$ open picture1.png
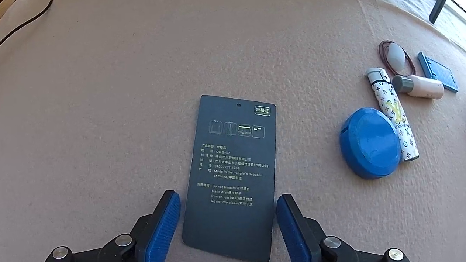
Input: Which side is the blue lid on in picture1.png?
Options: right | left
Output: right
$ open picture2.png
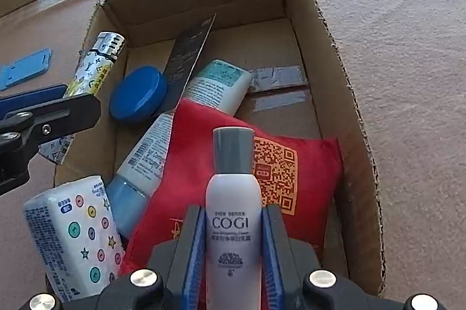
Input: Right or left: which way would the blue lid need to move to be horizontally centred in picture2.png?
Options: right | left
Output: right
